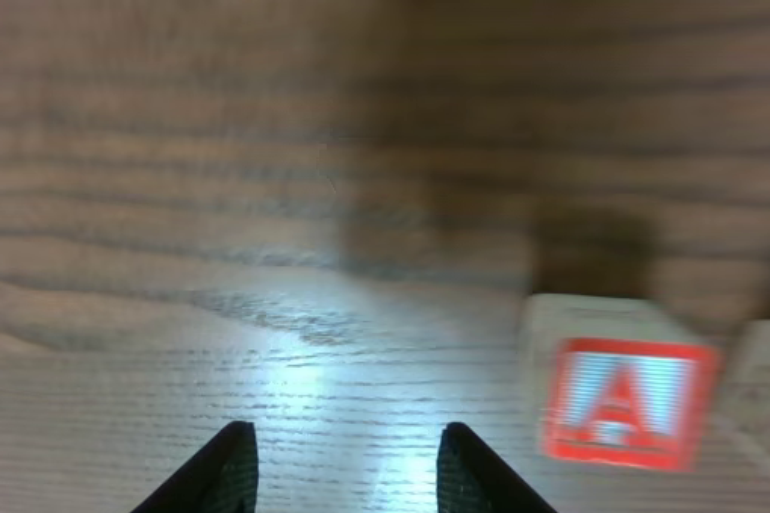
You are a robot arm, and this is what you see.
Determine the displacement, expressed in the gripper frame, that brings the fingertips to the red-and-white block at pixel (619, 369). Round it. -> 7 cm to the right, then 0 cm up, then 2 cm forward
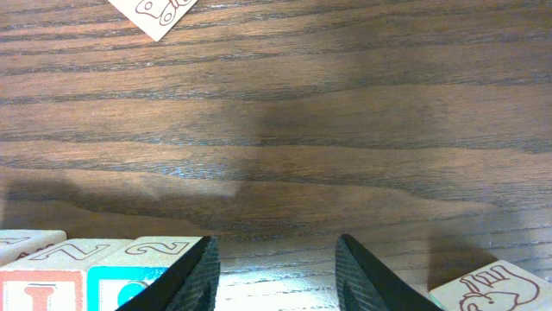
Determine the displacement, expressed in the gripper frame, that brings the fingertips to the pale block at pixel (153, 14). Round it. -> 5 cm to the left, then 8 cm up, then 5 cm forward
